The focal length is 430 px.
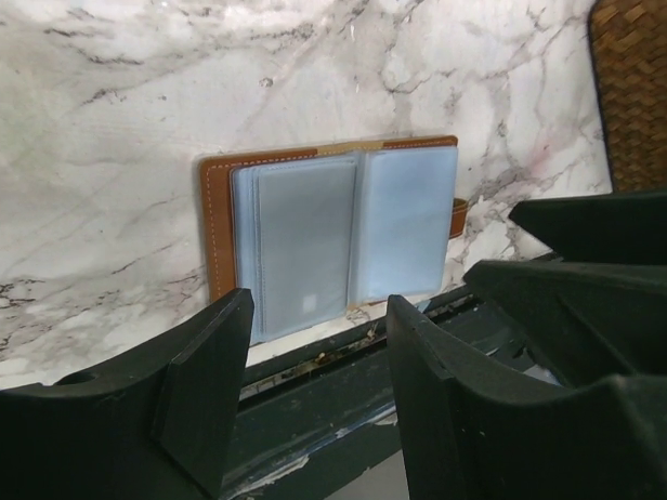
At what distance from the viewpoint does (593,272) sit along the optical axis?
14.9 centimetres

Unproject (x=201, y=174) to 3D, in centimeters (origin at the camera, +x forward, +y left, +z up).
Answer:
(17.8, 5.5, 3.2)

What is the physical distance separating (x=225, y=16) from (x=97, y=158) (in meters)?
0.073

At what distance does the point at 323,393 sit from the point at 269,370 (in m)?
0.054

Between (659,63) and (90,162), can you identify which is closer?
(90,162)

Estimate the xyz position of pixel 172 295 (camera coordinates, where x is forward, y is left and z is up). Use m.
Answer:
(0.194, 0.074, -0.021)

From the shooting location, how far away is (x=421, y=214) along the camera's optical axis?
0.250 m

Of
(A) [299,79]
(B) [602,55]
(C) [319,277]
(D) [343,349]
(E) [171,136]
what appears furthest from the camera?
(B) [602,55]

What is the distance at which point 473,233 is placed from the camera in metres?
0.324

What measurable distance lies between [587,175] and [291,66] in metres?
0.342

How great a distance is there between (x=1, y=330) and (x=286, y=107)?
14.5cm

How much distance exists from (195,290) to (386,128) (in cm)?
13.2

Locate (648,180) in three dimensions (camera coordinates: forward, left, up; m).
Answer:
(0.405, -0.303, 0.067)

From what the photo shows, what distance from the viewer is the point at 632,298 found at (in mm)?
142

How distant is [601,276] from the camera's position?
0.146m

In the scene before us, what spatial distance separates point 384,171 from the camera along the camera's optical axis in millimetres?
229

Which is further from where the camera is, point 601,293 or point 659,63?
point 659,63

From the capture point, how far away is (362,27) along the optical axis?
0.202m

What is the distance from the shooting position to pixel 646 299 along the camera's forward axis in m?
0.140

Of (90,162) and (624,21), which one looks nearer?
(90,162)

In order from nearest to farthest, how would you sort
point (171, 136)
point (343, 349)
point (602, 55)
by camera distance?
point (171, 136) < point (343, 349) < point (602, 55)

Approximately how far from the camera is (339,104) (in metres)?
0.210
